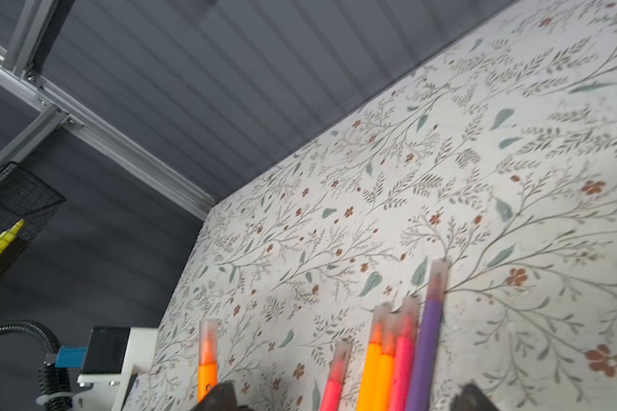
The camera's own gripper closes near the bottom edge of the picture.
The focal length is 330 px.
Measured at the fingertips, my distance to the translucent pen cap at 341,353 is 0.25 meters.
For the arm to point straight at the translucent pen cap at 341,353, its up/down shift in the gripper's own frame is 0.18 meters down.
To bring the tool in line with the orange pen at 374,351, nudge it right.
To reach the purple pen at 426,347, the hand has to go right.
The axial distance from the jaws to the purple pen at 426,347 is 0.13 meters.
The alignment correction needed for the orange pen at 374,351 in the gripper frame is 0.03 meters right and 0.15 meters down.
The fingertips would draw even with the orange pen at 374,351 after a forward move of 0.15 meters.
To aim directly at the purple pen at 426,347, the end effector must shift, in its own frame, down.
